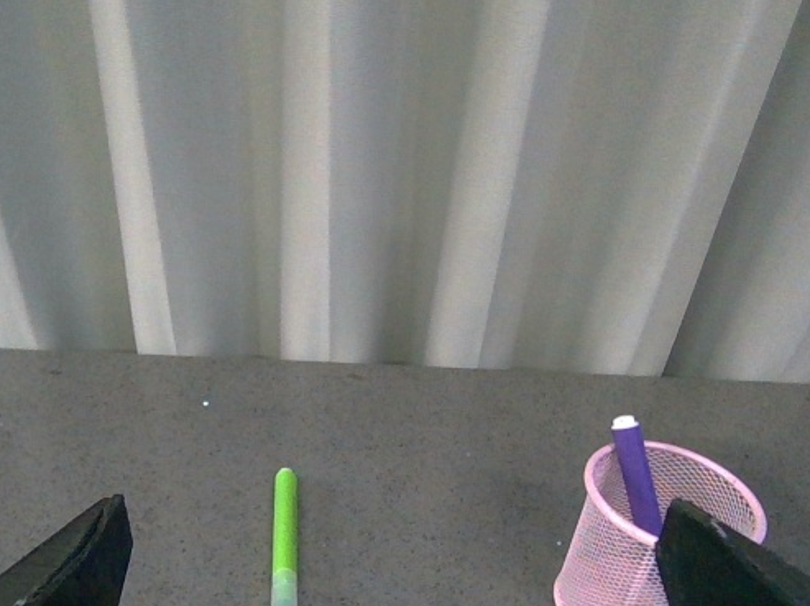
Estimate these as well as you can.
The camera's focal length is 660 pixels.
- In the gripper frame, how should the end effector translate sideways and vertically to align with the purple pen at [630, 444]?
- right 163 mm, down 145 mm
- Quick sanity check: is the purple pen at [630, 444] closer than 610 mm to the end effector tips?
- yes
